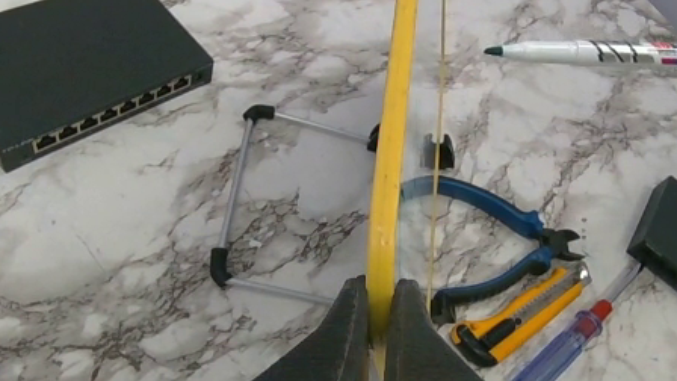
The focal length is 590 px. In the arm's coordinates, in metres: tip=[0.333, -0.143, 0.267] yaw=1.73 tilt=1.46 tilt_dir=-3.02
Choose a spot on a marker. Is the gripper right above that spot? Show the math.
Marker: pixel (573, 52)
Going straight down, the gripper lands at: (384, 293)
Error right in the picture: about 0.068 m
Error up in the picture: about 0.107 m
Picture right, in the arm's axes = (cos(yaw), sin(yaw)) = (cos(1.73), sin(1.73)) = (-0.159, 0.987)
Picture up, in the arm's axes = (-sin(yaw), cos(yaw)) = (-0.987, -0.159)
Move = error right * picture right + error up * picture up = 0.068 * (-0.159, 0.987) + 0.107 * (-0.987, -0.159) = (-0.116, 0.050) m
Goal = tip + move = (0.333, -0.143) + (-0.116, 0.050) = (0.217, -0.093) m
Length of the move = sqrt((-0.116)^2 + 0.050^2) = 0.126 m
Lined up (within 0.02 m)? 0.126 >= 0.02, so no
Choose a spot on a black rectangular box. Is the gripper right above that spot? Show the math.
Black rectangular box: pixel (41, 74)
Going straight down, the gripper lands at: (384, 293)
Error right in the picture: about -0.180 m
Error up in the picture: about 0.229 m
Picture right, in the arm's axes = (cos(yaw), sin(yaw)) = (cos(1.73), sin(1.73)) = (-0.159, 0.987)
Picture up, in the arm's axes = (-sin(yaw), cos(yaw)) = (-0.987, -0.159)
Move = error right * picture right + error up * picture up = -0.180 * (-0.159, 0.987) + 0.229 * (-0.987, -0.159) = (-0.197, -0.214) m
Goal = tip + move = (0.333, -0.143) + (-0.197, -0.214) = (0.136, -0.357) m
Length of the move = sqrt((-0.197)^2 + (-0.214)^2) = 0.291 m
Lined up (within 0.02 m)? 0.291 >= 0.02, so no
